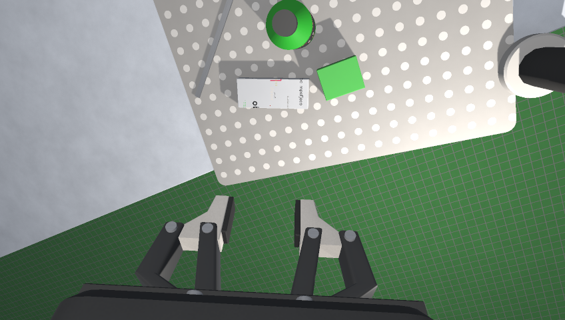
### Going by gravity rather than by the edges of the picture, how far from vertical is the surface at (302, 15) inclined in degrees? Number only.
35

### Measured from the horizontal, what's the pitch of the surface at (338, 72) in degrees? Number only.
0

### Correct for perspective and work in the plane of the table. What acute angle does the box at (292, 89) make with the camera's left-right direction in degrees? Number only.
0

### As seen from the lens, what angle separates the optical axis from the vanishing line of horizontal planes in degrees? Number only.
68

